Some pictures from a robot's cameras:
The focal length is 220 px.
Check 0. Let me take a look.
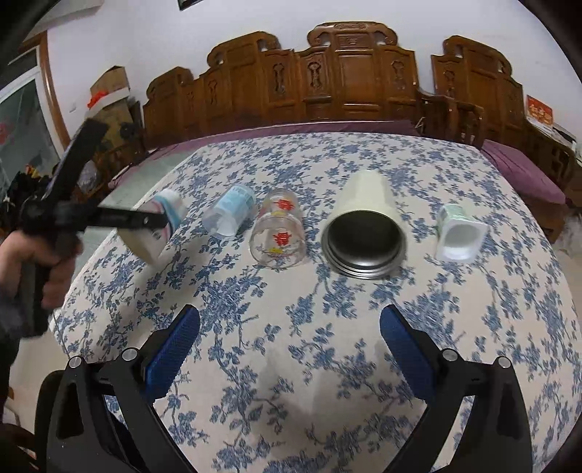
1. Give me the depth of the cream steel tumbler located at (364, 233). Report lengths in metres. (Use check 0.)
~0.248m
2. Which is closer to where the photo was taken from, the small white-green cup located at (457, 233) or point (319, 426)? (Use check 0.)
Point (319, 426)
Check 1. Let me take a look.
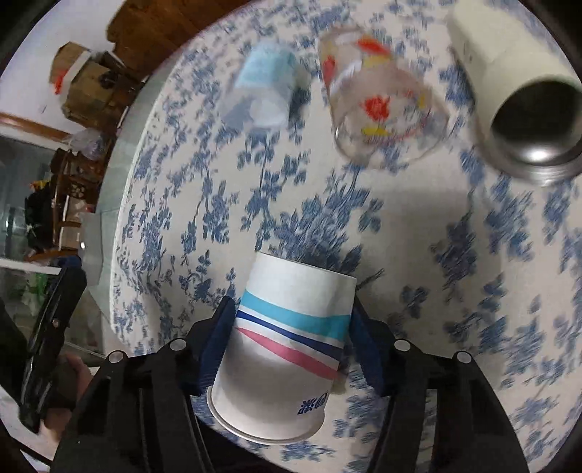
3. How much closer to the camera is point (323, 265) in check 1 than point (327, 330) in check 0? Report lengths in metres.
0.067m
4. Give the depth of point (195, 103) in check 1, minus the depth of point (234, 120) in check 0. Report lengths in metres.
-1.031m
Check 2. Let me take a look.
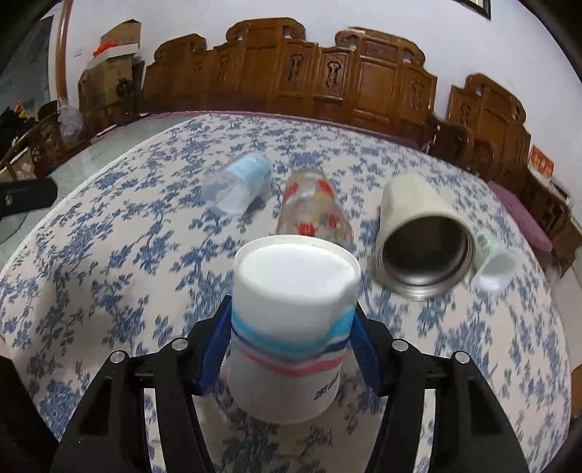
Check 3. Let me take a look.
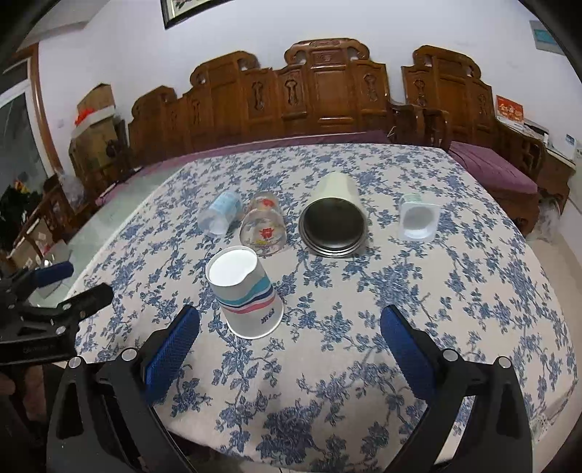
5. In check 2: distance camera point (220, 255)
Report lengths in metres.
~0.209m
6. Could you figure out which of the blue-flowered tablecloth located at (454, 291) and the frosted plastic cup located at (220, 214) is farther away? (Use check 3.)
The frosted plastic cup
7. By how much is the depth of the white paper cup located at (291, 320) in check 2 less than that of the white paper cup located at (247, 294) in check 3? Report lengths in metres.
0.114m
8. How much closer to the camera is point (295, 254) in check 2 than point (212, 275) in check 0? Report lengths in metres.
0.184m
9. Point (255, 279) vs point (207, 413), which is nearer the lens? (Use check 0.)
Point (207, 413)
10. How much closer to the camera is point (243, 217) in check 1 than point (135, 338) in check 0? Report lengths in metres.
0.044m
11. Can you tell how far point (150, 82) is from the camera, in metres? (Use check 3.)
~1.214m
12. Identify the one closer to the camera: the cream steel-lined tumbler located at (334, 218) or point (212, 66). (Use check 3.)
The cream steel-lined tumbler located at (334, 218)
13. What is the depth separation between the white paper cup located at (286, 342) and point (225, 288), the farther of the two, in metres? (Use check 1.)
~0.100m
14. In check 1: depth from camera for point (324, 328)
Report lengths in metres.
~0.088m
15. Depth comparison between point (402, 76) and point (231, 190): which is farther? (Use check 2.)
Point (402, 76)
